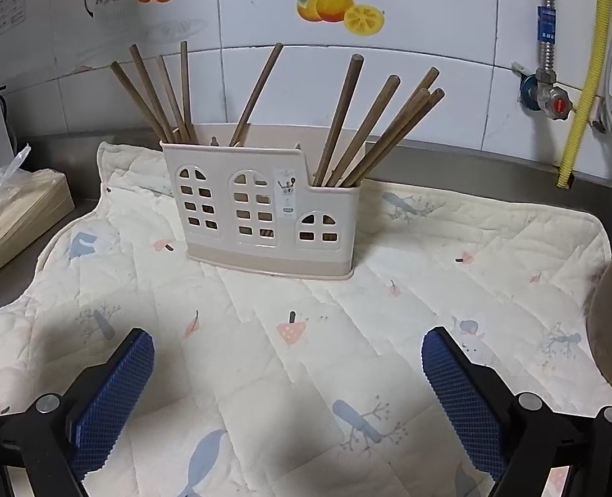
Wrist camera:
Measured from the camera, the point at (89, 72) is 41.6 cm away.
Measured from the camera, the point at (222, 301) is 33.5 cm away.
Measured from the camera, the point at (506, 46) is 29.7 cm away.
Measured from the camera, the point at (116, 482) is 17.7 cm away.
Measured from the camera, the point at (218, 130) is 34.6 cm away.
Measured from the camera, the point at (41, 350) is 26.1 cm away.
